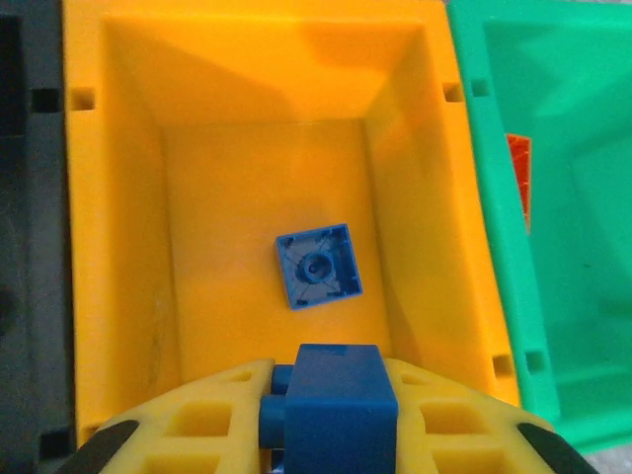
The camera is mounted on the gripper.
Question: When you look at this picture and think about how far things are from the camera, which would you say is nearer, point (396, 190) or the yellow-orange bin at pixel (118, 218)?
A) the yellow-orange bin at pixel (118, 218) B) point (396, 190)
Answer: A) the yellow-orange bin at pixel (118, 218)

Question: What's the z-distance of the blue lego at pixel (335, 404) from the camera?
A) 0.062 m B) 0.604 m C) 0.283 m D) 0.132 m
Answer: A) 0.062 m

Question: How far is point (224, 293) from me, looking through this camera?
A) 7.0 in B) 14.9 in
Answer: A) 7.0 in

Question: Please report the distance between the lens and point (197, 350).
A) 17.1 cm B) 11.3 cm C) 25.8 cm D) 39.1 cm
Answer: A) 17.1 cm

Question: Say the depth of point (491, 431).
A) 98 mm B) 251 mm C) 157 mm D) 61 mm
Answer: D) 61 mm

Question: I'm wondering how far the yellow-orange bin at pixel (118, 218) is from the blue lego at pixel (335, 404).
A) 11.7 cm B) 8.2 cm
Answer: B) 8.2 cm

